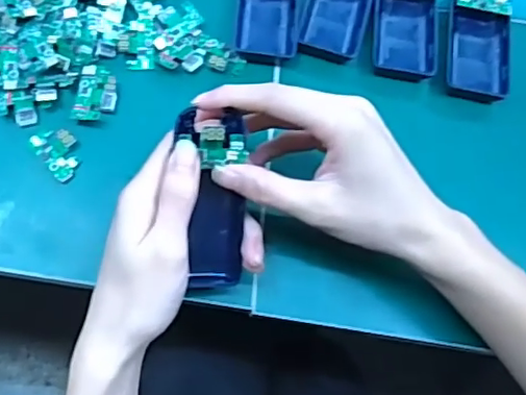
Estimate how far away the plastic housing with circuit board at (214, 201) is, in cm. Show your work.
Endpoints: (193, 106), (209, 290)
True span ≈ 10.7 cm
Apparent span = √((209 - 193)² + (290 - 106)²) = 185 px
Focal length ≈ 600 px
Distance = focal length × true span / apparent span = 600 × 10.7 / 185 = 34.7 cm
